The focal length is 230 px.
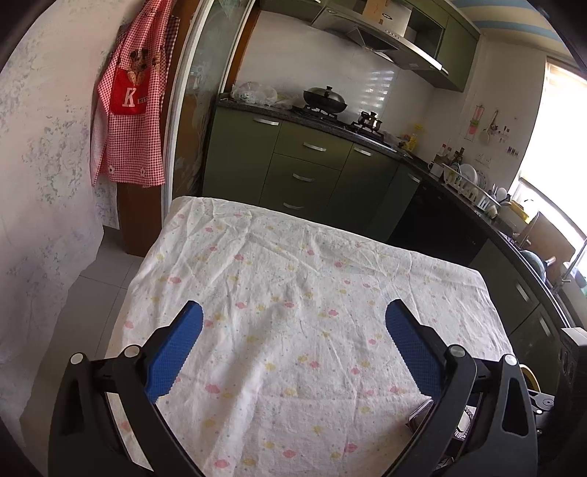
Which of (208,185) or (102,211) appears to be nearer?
(102,211)

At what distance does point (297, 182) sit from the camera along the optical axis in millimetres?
1460

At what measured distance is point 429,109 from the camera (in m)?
1.601

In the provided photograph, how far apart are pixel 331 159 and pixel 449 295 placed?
122.8 cm

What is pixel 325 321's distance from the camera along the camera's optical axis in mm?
221

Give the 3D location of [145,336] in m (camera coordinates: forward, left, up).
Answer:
(0.146, 0.121, -0.077)

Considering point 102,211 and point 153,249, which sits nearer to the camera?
point 153,249

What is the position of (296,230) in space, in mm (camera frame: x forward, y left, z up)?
(298, -7, 15)

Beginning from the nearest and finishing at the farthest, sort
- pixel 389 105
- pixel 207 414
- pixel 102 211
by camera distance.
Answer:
pixel 207 414, pixel 102 211, pixel 389 105

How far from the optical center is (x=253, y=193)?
1481mm

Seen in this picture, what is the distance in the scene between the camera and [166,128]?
1.990 feet

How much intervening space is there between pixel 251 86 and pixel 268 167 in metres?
0.639

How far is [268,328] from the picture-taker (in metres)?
0.195

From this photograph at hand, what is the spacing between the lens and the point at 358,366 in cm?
18.7

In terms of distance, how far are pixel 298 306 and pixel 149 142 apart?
0.718 m

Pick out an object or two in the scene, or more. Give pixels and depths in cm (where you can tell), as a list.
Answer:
- dish rack (474, 182)
- red checked apron (132, 92): 48.3 cm
- wok (324, 97): 124.4 cm

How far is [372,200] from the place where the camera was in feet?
5.220

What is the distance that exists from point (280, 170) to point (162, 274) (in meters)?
1.299
